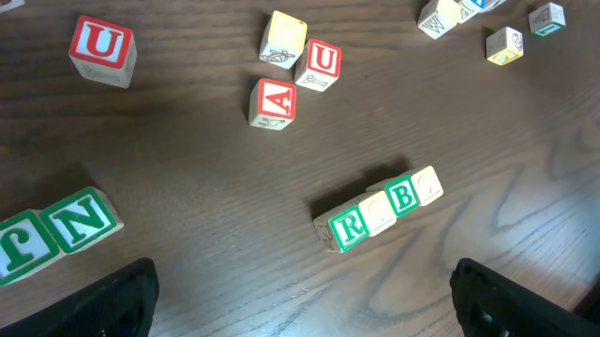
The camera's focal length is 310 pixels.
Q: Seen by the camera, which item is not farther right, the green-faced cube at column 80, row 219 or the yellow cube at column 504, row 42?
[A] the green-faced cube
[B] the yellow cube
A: [A] the green-faced cube
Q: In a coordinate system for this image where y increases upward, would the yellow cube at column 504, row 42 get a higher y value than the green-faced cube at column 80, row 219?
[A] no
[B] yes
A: [B] yes
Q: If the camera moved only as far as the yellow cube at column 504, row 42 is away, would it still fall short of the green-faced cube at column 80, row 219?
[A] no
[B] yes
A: [A] no
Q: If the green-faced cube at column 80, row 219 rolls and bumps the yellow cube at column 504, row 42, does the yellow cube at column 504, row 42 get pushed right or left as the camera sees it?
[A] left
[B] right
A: [B] right
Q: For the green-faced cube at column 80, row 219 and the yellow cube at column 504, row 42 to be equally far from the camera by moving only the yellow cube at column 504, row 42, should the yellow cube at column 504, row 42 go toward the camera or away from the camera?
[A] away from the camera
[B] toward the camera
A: [B] toward the camera
